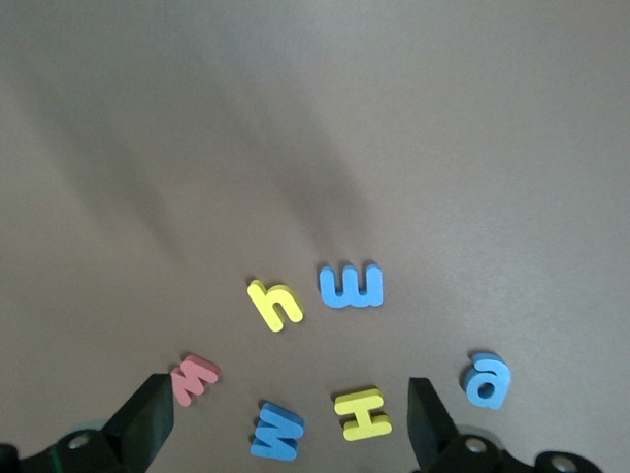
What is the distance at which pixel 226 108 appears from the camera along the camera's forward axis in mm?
226

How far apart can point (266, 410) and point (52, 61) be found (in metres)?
0.248

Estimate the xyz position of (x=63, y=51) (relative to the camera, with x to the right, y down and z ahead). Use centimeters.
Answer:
(-14.3, -10.5, 22.8)

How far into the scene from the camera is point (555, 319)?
234 millimetres

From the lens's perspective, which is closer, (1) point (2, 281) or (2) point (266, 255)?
(2) point (266, 255)

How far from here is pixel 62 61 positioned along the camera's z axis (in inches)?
9.03

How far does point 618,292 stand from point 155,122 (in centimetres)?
28.5

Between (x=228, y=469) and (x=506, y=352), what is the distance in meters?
0.209

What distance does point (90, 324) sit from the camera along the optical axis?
267mm

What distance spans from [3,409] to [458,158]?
360 mm

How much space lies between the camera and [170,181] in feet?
0.784

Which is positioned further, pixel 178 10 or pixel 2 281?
pixel 2 281

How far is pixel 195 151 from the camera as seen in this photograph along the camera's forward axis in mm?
233

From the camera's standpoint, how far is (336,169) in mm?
228

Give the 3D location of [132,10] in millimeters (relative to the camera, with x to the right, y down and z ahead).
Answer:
(-100, -123, 219)

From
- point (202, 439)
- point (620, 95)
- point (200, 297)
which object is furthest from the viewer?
point (202, 439)

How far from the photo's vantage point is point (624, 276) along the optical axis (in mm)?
224

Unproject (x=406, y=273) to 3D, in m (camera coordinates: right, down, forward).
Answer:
(0.055, 0.022, 0.237)

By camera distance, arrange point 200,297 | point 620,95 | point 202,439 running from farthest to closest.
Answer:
1. point 202,439
2. point 200,297
3. point 620,95

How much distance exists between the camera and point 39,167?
0.806ft

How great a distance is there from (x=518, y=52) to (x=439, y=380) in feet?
0.632

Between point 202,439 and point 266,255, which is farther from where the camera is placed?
point 202,439

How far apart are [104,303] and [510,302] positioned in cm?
25.7
